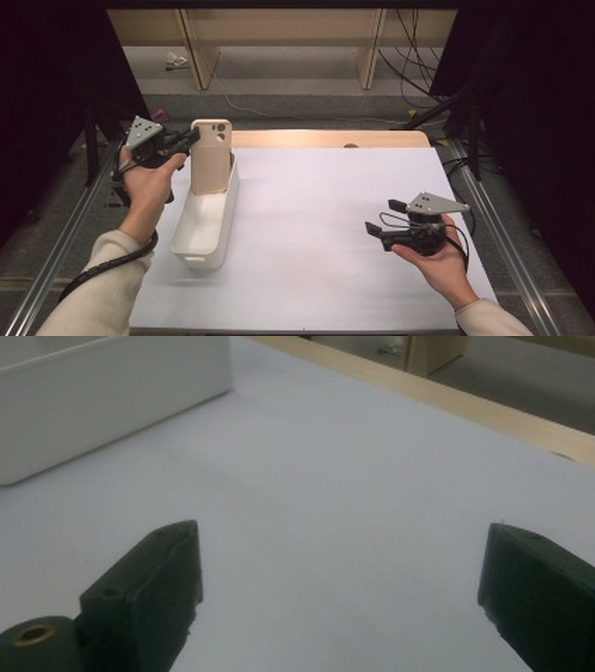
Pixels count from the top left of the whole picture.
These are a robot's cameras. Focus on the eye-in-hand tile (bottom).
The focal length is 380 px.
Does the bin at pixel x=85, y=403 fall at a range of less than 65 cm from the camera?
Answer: Yep
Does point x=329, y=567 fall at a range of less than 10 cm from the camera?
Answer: Nope
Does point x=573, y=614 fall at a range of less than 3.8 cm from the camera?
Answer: Nope
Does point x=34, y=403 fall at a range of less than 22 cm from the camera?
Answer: Nope
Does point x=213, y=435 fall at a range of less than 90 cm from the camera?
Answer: Yep
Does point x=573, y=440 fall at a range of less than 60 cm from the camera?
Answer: Yep
